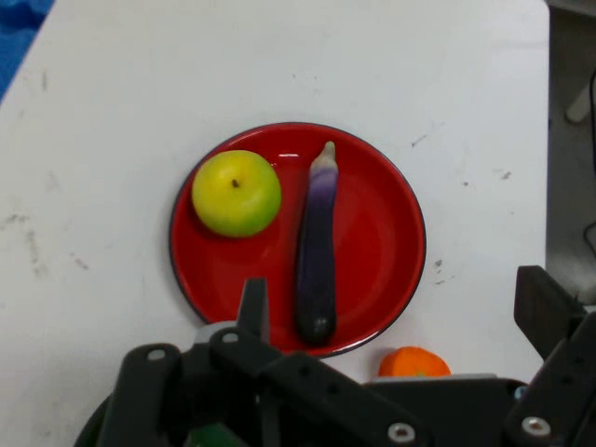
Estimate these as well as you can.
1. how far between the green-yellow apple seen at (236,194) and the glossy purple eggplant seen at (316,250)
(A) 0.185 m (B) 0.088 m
B
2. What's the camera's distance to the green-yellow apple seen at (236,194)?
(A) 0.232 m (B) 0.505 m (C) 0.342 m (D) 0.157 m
B
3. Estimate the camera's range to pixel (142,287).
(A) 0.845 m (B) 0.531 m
B
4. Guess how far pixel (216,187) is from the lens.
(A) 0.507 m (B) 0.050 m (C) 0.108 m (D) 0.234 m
A
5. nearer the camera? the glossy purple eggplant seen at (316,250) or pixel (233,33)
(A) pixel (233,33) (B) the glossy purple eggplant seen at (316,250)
B
